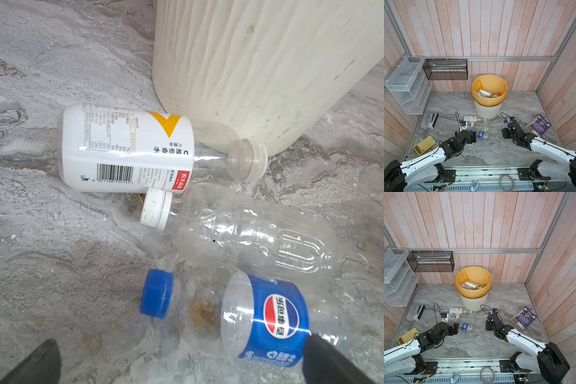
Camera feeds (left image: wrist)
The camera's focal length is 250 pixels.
Operator: Determine the left-right offset of the white-labelled bottle seen at column 126, row 150 from the fingertips. [mm]
Robot: left by 40
Operator: what's the forward distance to the white-labelled bottle seen at column 126, row 150 from the fingertips along the gripper's pointing direction
[mm] Leave out the unit.
Robot: 125
Operator: Compute the up-down displacement of the white-labelled bottle seen at column 126, row 150 from the gripper's pointing axis in the gripper frame. [mm]
Robot: up by 41
